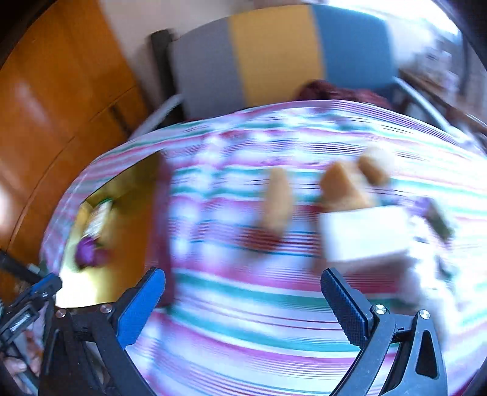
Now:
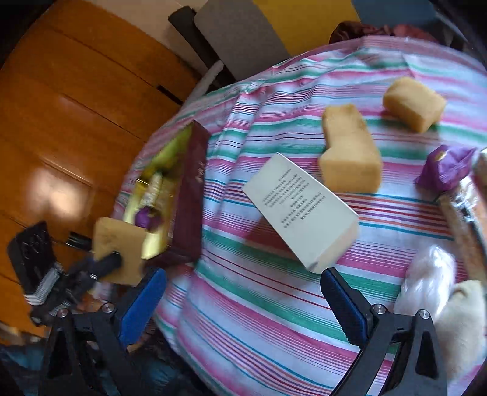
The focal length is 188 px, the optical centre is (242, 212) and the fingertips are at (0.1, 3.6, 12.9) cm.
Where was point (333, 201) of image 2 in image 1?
[336, 241]
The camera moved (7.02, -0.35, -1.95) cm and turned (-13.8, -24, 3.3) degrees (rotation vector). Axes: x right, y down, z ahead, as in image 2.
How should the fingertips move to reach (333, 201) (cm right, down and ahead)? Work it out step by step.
Same point in image 1: (336, 241)
Lens distortion: large, but it mostly cancels out here
Without the rotation = (336, 241) rotated by (13.8, 24, -3.3) degrees = (470, 187)
Parallax in x = 470 − 333 = 137 px
Pixels from centre = 470 − 242 = 228 px
Depth = (focal length × move right − pixels from centre × move ahead) ÷ parallax = (188 × 7.02 − 228 × (-1.95)) ÷ 137 = (1319.76 − (-444.6)) ÷ 137 = 1764.36 ÷ 137 = 12.9 cm
Right of the camera ≈ 6.9 cm
Down from the camera ≈ -0.9 cm
From the fingertips = (right, down, depth) − fingertips = (6.9, -0.9, 12.9) − (0.1, 3.6, 12.9) = (6.8, -4.5, 0.0) cm
Is that point where the fingertips would close? no
